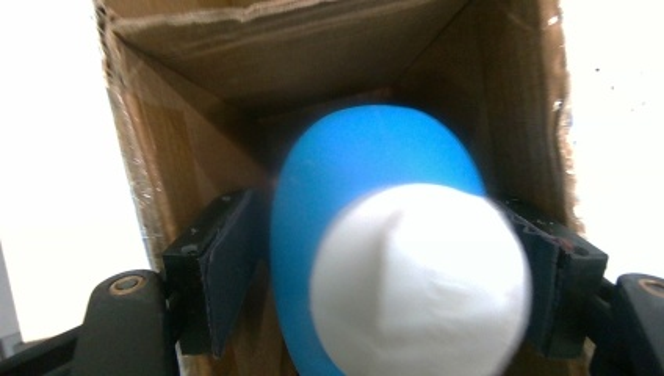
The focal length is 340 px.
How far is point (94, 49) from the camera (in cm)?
24.1
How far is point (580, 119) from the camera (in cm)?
24.3
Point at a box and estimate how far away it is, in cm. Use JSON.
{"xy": [230, 69], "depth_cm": 11.0}
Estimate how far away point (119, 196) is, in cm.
24.9
